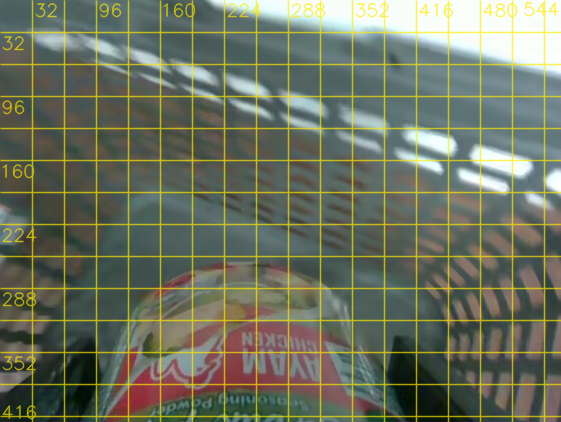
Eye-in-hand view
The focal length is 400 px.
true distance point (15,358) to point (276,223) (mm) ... 273
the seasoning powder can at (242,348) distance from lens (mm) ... 68
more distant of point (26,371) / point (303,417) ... point (26,371)
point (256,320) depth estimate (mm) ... 73
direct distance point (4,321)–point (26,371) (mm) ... 58
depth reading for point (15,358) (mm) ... 343
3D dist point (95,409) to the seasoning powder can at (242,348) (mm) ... 31
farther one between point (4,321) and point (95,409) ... point (4,321)
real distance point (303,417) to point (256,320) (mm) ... 19
